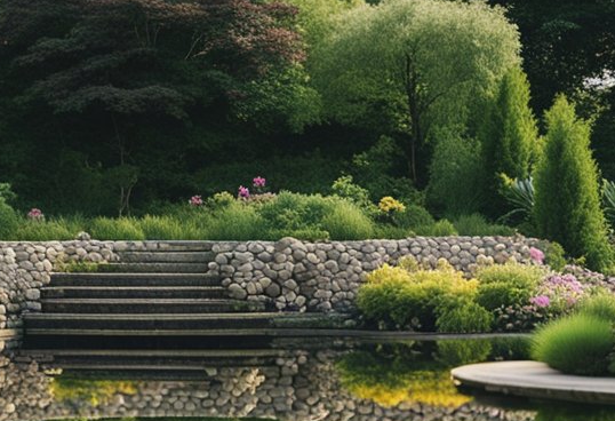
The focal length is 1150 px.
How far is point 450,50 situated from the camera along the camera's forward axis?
1019 inches

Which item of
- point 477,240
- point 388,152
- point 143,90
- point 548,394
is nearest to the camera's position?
point 548,394

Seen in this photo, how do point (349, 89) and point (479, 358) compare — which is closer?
point (479, 358)

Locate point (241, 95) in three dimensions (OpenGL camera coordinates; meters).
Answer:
(-1.47, 2.54, -25.81)

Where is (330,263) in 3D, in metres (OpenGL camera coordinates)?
(0.36, -0.84, -18.34)

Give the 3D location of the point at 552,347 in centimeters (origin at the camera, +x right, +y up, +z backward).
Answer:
(231, -131, -1129)

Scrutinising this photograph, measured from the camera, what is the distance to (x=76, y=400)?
967 cm

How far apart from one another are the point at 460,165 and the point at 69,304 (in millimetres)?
9266

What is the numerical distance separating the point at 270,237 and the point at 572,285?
505cm

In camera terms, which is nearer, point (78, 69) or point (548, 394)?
point (548, 394)

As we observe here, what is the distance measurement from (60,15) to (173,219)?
19.1 feet

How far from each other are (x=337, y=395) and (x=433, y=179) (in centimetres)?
1419

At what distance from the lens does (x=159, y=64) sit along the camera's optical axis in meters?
25.1

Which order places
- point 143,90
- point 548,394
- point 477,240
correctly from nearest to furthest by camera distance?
point 548,394
point 477,240
point 143,90

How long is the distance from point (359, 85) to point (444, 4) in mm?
2537

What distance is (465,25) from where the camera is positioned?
25906 mm

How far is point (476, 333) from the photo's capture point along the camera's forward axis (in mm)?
16572

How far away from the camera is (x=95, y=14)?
77.7 feet

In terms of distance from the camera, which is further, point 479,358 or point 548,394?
point 479,358

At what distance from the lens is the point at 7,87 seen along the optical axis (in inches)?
1034

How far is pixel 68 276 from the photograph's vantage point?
18.0 metres

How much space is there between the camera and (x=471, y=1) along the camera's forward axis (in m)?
29.4

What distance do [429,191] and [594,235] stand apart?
5.10 meters
